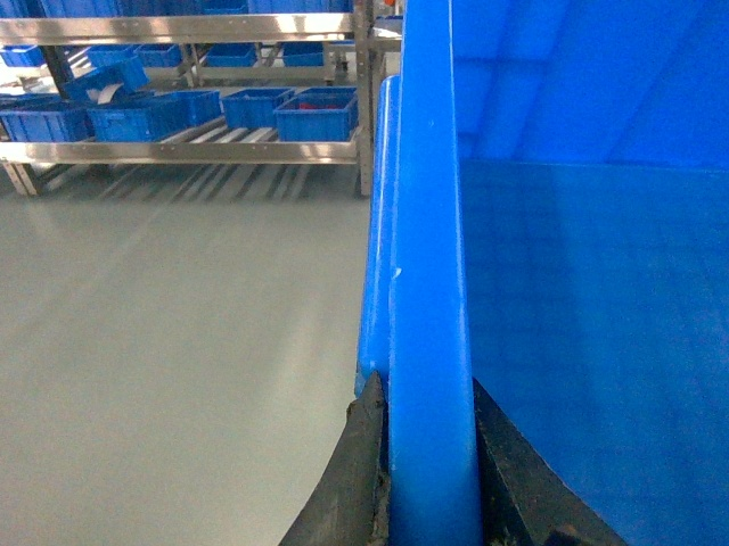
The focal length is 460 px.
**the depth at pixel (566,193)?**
30.7 cm

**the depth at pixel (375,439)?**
7.5 cm

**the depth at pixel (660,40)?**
22.8 cm

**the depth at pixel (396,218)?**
10.1 cm

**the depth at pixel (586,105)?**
27.4 cm

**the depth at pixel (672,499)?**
23.1 cm

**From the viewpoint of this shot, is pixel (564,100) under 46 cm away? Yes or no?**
Yes

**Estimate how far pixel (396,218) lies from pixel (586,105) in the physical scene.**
23.0 cm

